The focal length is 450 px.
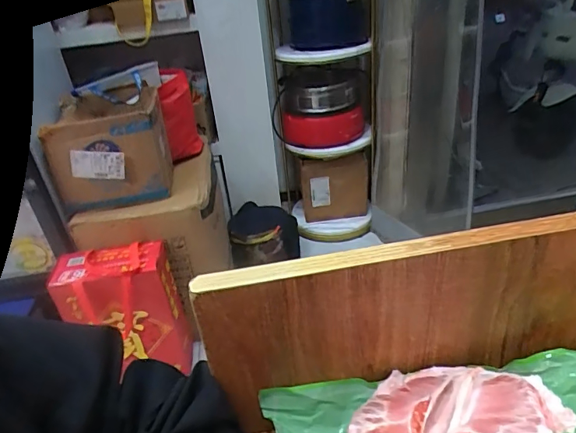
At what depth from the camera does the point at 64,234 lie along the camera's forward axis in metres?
1.33

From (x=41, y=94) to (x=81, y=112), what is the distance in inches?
5.80

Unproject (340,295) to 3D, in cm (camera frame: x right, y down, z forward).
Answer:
(3.4, 5.1, 29.1)

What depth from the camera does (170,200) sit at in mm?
1332

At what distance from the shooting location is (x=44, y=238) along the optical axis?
1329 mm

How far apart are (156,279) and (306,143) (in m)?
0.92

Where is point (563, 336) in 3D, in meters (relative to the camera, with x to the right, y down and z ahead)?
(0.213, 0.093, 0.351)

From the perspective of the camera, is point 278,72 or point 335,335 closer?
point 335,335

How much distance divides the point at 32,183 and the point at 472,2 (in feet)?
4.55

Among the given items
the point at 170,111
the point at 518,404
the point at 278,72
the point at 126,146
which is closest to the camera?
the point at 518,404

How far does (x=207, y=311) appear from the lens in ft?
0.93

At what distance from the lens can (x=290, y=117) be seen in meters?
1.84

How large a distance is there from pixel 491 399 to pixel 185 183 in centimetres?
125.3

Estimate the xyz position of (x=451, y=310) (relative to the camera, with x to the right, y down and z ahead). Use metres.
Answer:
(0.115, 0.066, 0.318)

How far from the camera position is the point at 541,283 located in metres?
0.31

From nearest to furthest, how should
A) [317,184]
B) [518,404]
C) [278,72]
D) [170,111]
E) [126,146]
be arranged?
[518,404], [126,146], [170,111], [278,72], [317,184]

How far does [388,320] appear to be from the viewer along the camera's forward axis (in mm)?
311

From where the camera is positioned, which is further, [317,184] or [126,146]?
[317,184]

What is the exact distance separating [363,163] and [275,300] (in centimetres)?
169.7

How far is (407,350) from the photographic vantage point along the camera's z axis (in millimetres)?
331

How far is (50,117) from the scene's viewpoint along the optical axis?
1.24 m

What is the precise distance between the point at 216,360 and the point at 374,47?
150.7 centimetres

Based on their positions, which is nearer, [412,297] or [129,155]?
[412,297]
